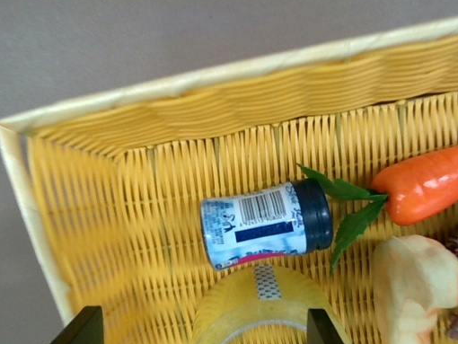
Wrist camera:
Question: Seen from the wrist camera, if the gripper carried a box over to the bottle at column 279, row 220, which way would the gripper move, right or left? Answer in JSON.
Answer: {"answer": "right"}

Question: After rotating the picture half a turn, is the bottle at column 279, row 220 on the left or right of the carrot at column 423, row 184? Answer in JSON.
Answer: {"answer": "right"}

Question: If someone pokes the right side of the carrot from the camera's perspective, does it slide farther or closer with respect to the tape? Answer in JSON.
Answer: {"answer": "closer"}

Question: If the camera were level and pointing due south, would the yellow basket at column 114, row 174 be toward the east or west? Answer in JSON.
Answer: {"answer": "east"}

